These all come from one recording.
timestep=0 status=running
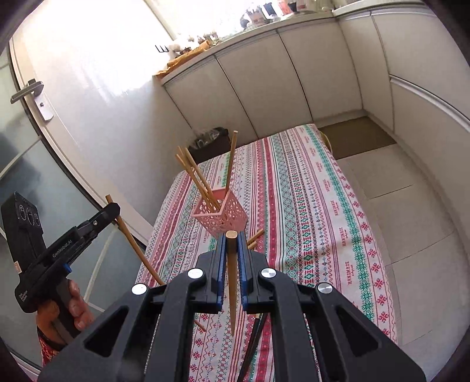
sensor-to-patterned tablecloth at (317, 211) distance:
0.337 metres.
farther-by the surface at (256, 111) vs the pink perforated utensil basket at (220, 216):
0.722 metres.
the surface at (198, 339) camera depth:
0.248 metres.
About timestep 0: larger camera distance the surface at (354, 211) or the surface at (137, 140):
The surface at (137, 140).
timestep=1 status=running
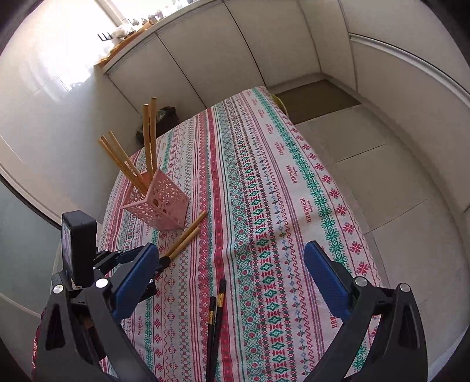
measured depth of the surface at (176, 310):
0.227 metres.
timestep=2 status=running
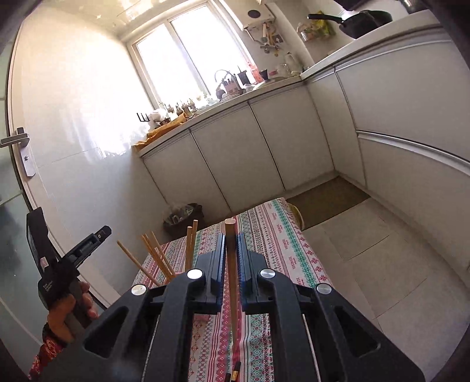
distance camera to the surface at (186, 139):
1.067 metres.
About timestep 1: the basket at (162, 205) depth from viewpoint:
0.277 metres.
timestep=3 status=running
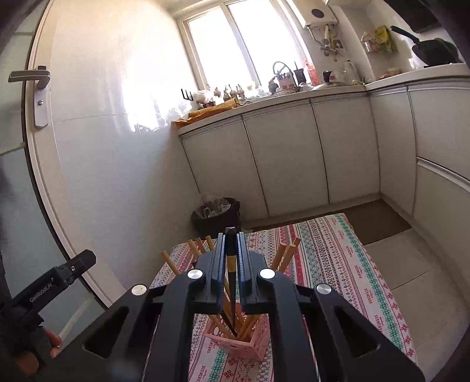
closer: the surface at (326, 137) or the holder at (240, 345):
The holder at (240, 345).
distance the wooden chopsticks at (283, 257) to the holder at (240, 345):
0.129 metres.
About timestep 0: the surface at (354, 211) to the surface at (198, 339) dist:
0.380 metres.
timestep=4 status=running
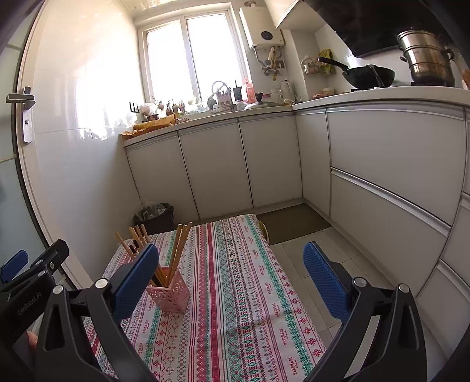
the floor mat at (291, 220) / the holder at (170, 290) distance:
1.028 metres.
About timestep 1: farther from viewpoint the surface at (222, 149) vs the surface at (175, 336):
The surface at (222, 149).
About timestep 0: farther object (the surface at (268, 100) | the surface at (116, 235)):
The surface at (268, 100).
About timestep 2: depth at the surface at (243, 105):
0.986 metres.
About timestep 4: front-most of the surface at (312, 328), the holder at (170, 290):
The surface at (312, 328).
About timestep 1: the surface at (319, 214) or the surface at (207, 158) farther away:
The surface at (207, 158).
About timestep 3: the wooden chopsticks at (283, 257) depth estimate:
0.194 metres.
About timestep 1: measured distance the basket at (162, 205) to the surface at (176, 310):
0.169 metres.
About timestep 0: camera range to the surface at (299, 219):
0.348 metres.
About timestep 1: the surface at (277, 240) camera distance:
0.228 metres.
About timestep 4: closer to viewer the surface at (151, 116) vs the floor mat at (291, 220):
The floor mat at (291, 220).
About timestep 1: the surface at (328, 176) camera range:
0.246 metres.
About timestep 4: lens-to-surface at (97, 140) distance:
0.744 metres.
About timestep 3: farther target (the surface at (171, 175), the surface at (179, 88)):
The surface at (179, 88).
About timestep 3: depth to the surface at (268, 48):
1.251 metres.
